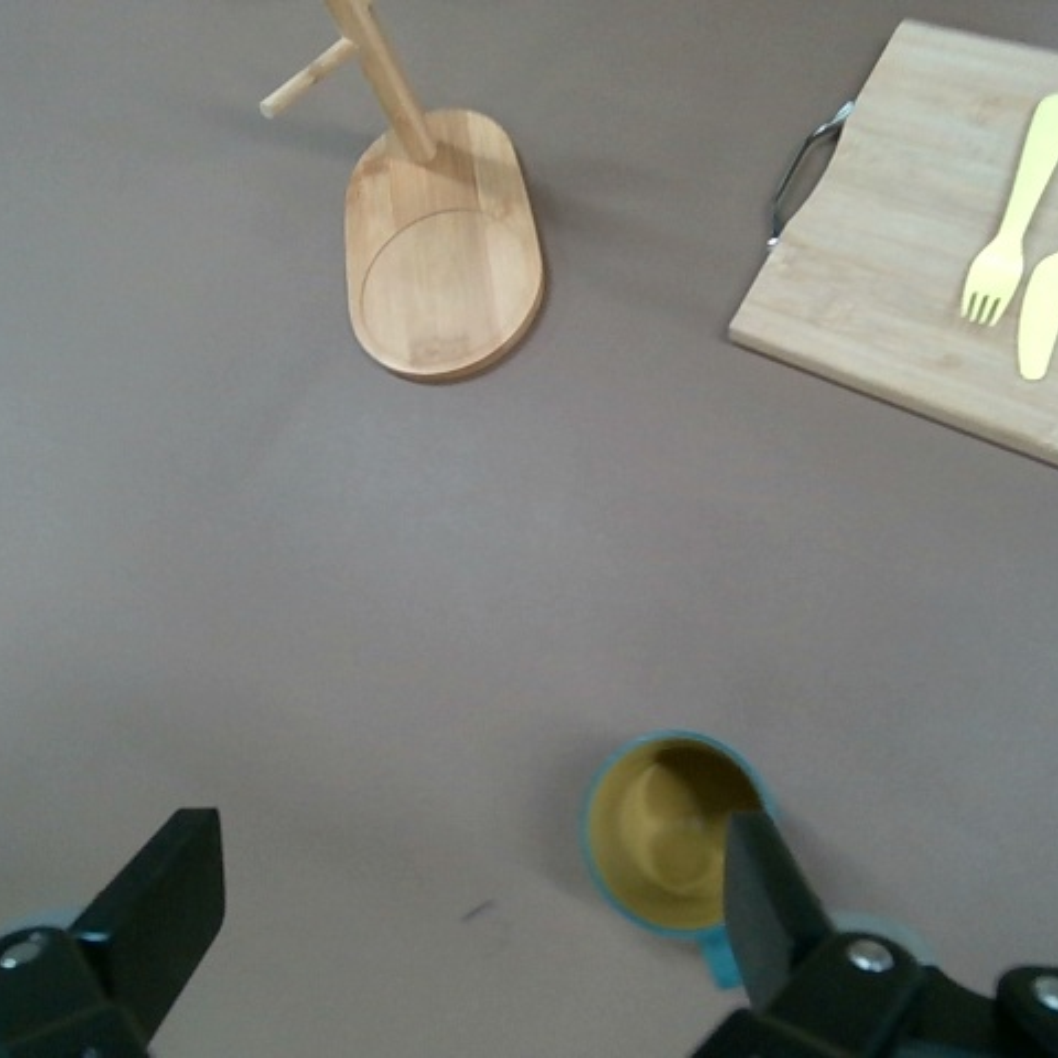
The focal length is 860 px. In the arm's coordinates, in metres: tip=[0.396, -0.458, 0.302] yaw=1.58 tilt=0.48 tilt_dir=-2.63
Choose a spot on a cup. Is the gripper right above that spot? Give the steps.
Cup: pixel (671, 827)
Where the gripper would land: (650, 840)
Gap right in the image: about 0.011 m
Gap up in the image: about 0.006 m
Image right, in the arm's axes = (cos(yaw), sin(yaw)) = (cos(1.58), sin(1.58)) = (-0.009, 1.000)
Image up, in the arm's axes = (-sin(yaw), cos(yaw)) = (-1.000, -0.009)
Move = gap right * image right + gap up * image up = 0.011 * (-0.009, 1.000) + 0.006 * (-1.000, -0.009) = (-0.006, 0.011) m
New position = tip + move = (0.396, -0.458) + (-0.006, 0.011) = (0.390, -0.447) m
Distance to move = sqrt((-0.006)^2 + 0.011^2) = 0.013 m
Lined up (within 0.02 m)? 0.013 < 0.02, so yes
